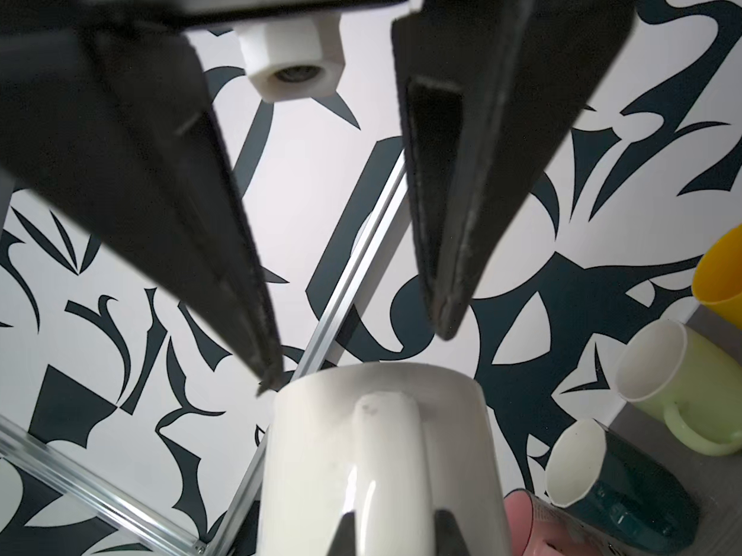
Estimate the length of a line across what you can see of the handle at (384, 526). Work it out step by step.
Real size ≈ 1.5 cm
Edge pixels: (355, 527), (433, 525)
Size in pixels = sqrt((433 - 355)^2 + (527 - 525)^2) = 78 px
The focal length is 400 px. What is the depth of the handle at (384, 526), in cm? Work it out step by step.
Distance = focal length * real size / size in pixels = 400 * 1.5 / 78 = 7.7 cm
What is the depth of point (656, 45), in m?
0.49
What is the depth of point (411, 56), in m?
0.10
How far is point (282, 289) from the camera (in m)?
0.61
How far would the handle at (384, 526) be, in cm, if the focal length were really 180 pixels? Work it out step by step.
Distance = focal length * real size / size in pixels = 180 * 1.5 / 78 = 3.5 cm
